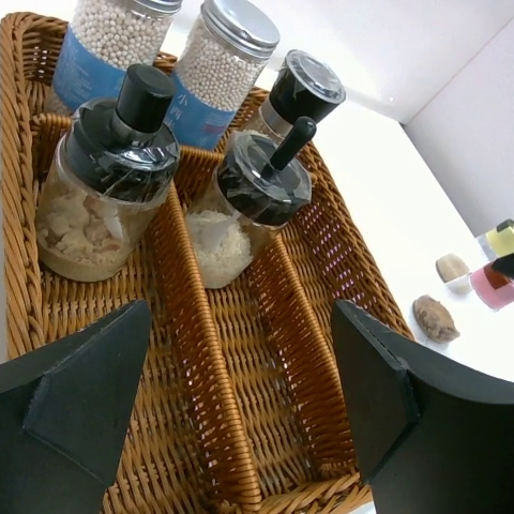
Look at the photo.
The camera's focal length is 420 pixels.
* **estimated width of the dark-lidded jar at 116,161:** 6.1cm.
